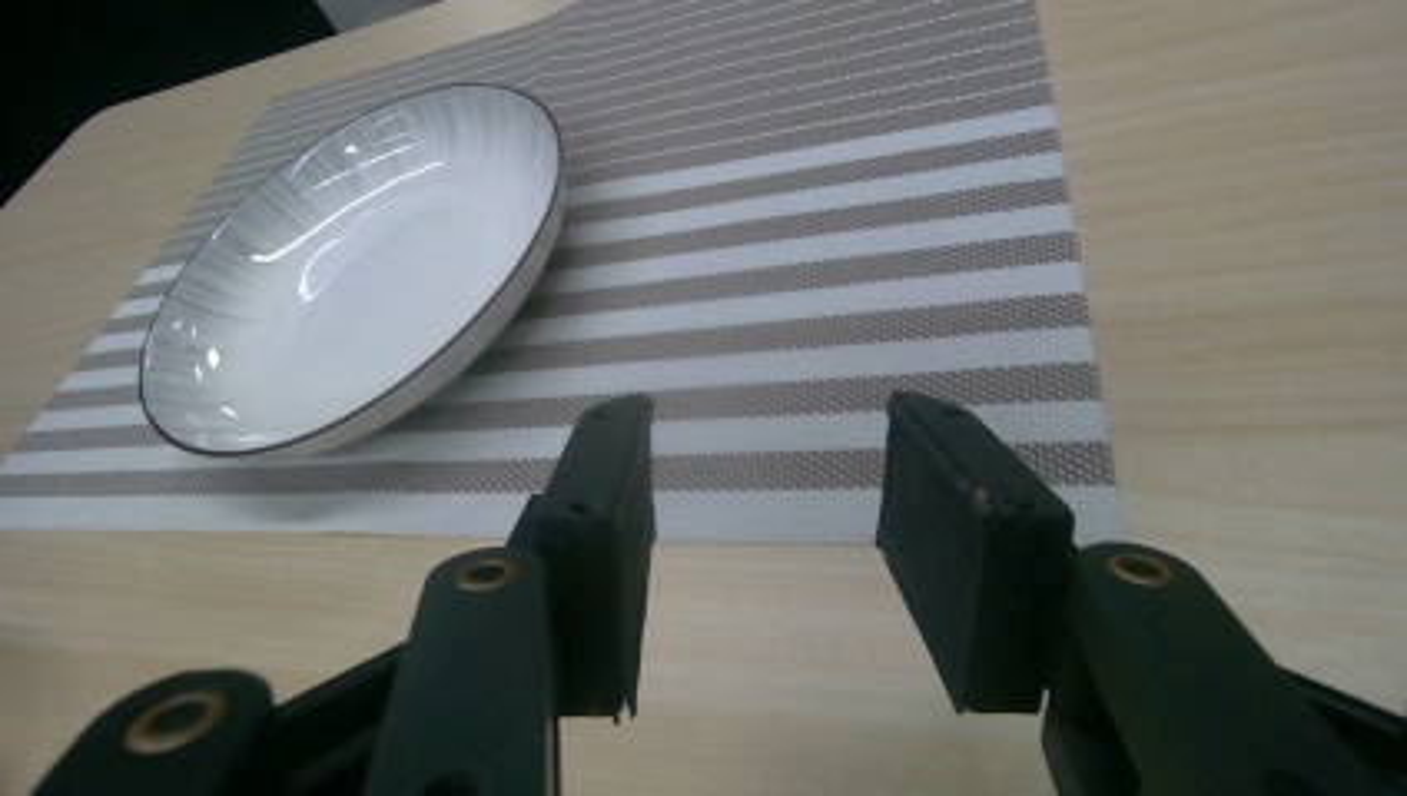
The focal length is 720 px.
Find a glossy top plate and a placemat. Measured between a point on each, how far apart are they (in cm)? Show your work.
Glossy top plate: at (353, 286), depth ≈ 31.4 cm
Placemat: at (817, 257), depth ≈ 23.5 cm
Gap in the image plane ≈ 19.0 cm
Depth gap = 31.4 - 23.5 = 7.9 cm
Straight-line distance = √(gap in the image plane² + depth gap²) = √(19.0² + 7.9²) = 20.6 cm
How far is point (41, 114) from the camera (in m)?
0.990
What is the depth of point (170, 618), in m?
0.242
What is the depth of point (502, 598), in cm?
6.5
